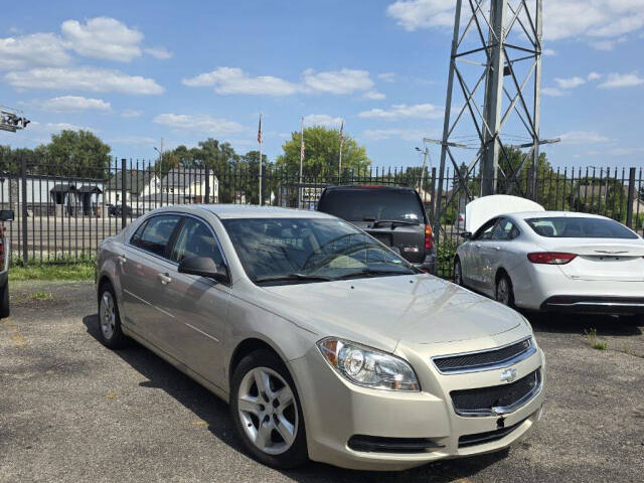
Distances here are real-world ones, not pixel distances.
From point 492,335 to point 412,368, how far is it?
23.6 inches

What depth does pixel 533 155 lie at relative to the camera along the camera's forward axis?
1502cm

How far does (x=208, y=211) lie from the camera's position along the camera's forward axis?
15.4 ft

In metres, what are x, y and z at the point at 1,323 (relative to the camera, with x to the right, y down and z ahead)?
(-3.77, 0.96, 6.87)

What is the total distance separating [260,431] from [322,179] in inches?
389

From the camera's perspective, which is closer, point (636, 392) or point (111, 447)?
point (111, 447)

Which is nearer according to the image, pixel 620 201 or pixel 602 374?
pixel 602 374

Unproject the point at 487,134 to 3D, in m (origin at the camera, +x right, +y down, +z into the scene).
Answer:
(4.14, -2.69, 15.20)

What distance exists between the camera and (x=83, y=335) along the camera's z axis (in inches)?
251

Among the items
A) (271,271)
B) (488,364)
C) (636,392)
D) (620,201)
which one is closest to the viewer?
(488,364)

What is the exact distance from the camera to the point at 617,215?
13917 millimetres

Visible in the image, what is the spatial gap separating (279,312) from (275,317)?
0.04 meters

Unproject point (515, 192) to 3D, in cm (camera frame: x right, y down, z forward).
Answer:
(506, -127, 1587)

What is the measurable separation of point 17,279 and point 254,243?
7879mm

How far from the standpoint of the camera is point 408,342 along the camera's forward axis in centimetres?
305

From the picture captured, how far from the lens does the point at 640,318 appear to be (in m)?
7.65

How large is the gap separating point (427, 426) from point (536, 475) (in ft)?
2.98

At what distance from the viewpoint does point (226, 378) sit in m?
3.75

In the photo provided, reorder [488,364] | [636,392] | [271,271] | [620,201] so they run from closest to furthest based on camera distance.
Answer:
[488,364], [271,271], [636,392], [620,201]

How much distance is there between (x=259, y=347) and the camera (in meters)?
3.51

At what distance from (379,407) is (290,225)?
200 centimetres

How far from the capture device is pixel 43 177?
11873 millimetres

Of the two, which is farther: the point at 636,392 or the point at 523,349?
the point at 636,392
